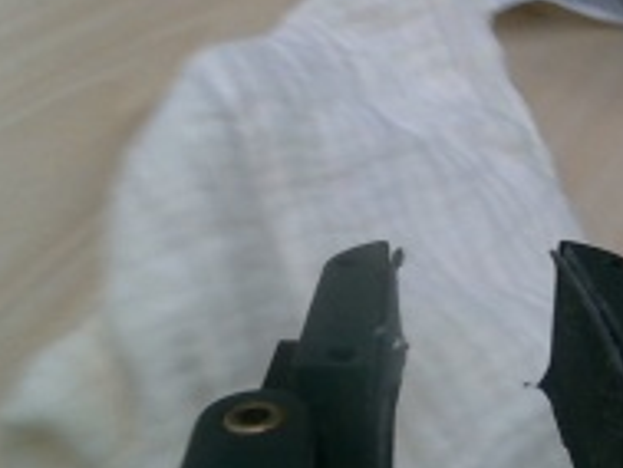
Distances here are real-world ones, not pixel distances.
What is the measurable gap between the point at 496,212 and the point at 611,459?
14.7 centimetres

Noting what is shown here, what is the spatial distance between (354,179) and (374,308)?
0.133 meters

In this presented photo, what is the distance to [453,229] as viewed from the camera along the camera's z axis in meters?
0.209

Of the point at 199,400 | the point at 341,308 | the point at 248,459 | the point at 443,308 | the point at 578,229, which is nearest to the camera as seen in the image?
the point at 248,459

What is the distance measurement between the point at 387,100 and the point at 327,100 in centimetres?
2.1

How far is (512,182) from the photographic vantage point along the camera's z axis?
0.224 m

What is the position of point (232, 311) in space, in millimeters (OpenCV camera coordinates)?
(-19, 20, 183)

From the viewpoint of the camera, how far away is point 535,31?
0.279 meters

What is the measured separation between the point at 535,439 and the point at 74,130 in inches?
5.98

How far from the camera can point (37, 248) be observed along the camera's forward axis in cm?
18.7

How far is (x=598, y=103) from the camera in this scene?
0.259m

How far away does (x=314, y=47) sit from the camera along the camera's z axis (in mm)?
247

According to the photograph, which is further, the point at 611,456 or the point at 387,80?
the point at 387,80

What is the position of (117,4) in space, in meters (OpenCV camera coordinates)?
(-0.063, -0.075, 0.249)

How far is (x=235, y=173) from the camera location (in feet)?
0.675

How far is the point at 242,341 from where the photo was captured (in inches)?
7.02

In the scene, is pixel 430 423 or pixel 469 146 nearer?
pixel 430 423

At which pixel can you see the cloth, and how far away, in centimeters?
(367, 140), 22.5 centimeters
